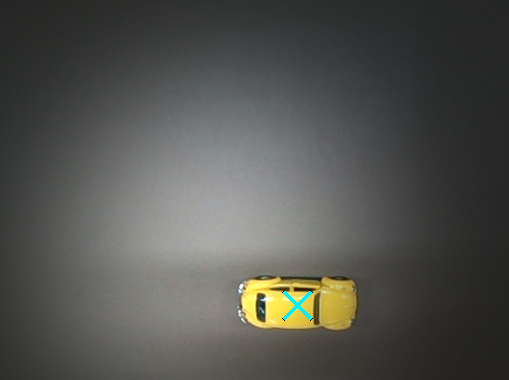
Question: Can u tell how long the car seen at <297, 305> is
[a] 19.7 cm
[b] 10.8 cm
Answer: [b] 10.8 cm

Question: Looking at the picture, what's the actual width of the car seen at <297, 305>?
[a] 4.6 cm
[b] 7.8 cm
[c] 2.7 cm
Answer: [a] 4.6 cm

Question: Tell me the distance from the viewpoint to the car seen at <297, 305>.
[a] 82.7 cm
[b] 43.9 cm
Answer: [b] 43.9 cm

